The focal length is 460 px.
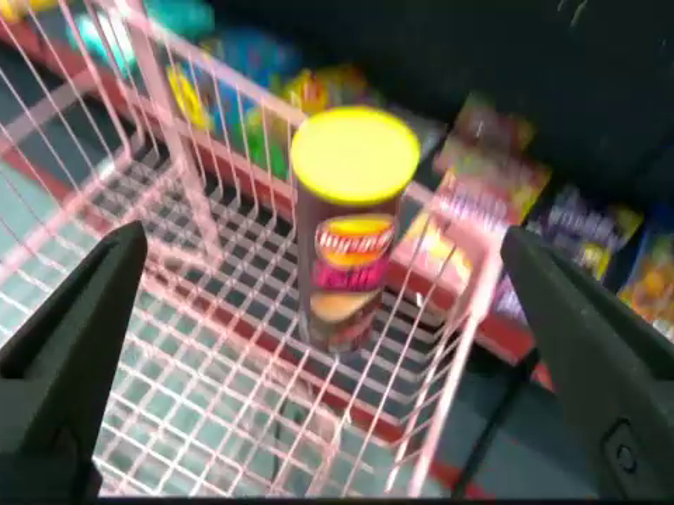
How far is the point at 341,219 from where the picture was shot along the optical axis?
0.830 ft

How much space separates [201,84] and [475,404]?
773 mm

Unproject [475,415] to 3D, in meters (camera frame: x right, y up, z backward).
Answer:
(0.272, -0.324, -0.907)

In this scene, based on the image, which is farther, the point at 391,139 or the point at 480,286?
the point at 480,286

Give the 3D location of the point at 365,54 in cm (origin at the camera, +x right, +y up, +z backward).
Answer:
(4.7, 31.9, -74.0)

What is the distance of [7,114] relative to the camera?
1121 millimetres

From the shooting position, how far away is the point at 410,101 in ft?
2.49

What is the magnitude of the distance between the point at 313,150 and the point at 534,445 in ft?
2.88

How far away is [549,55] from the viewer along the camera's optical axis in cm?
61.5

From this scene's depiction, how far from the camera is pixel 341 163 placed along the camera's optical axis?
0.816 ft

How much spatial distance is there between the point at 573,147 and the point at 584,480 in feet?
2.08

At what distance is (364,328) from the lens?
0.36 meters

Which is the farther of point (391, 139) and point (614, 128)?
point (614, 128)

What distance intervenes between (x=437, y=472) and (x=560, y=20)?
0.74 metres

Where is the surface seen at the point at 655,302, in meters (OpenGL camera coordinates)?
(0.379, -0.060, -0.570)

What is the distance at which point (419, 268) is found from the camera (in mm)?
573

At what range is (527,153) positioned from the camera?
72.1cm

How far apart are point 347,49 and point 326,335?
1.827 feet

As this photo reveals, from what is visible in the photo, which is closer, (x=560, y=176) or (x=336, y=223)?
(x=336, y=223)

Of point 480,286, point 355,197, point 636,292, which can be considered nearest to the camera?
point 355,197

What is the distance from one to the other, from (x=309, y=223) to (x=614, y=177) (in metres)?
0.59

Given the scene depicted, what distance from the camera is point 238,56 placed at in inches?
28.67

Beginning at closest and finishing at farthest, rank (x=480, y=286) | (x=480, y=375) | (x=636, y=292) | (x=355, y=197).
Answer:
(x=355, y=197)
(x=480, y=286)
(x=636, y=292)
(x=480, y=375)
